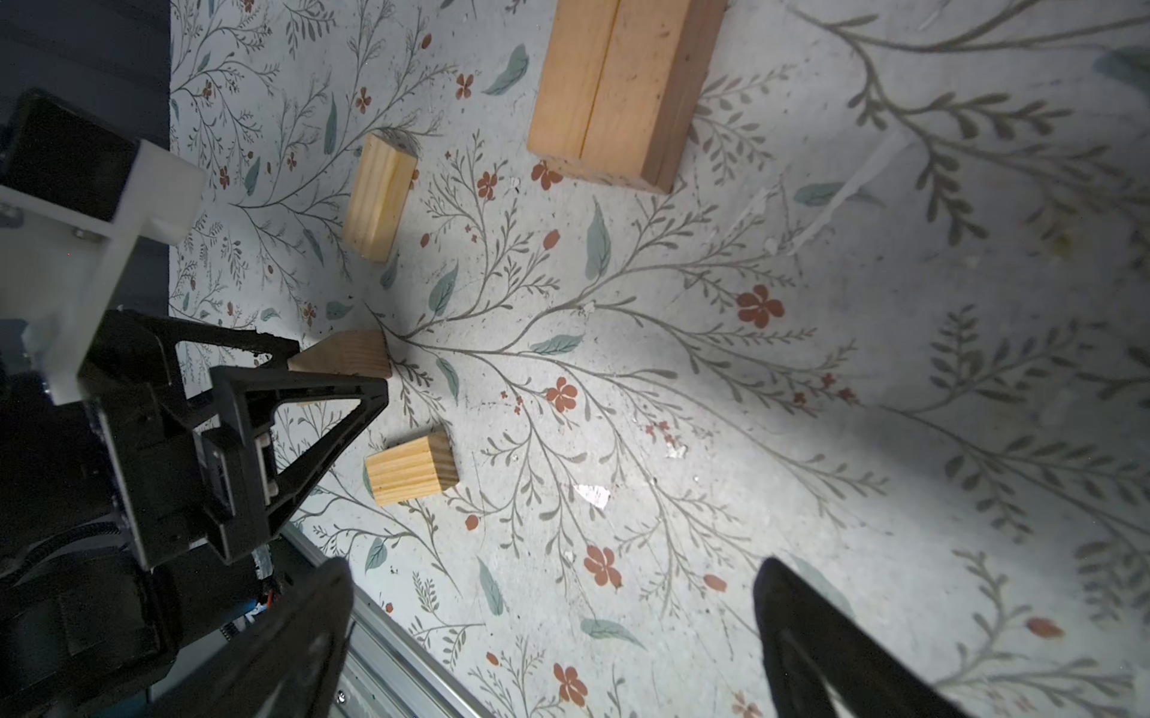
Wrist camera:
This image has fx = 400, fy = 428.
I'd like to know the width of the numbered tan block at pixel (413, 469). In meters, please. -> 0.029
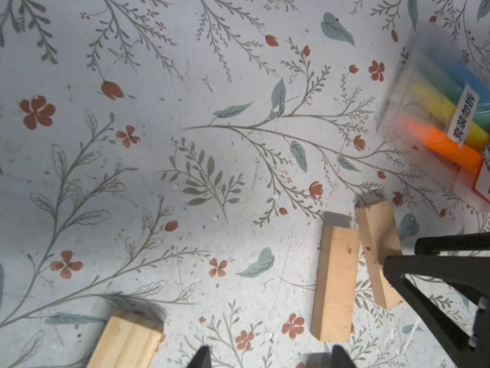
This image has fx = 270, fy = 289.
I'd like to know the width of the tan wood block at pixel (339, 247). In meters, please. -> 0.028
